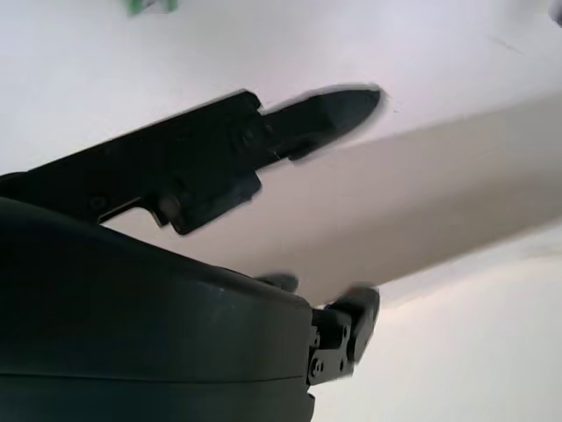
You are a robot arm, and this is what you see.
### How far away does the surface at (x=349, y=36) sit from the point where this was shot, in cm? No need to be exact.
38 cm.

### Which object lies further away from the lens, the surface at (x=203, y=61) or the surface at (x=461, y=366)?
The surface at (x=461, y=366).

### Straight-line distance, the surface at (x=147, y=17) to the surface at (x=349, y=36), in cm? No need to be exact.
21 cm.

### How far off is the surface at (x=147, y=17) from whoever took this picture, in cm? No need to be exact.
31 cm.

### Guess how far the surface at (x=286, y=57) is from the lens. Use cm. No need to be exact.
39 cm.

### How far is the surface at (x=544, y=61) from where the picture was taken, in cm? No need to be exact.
52 cm.

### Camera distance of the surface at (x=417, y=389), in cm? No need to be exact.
70 cm.

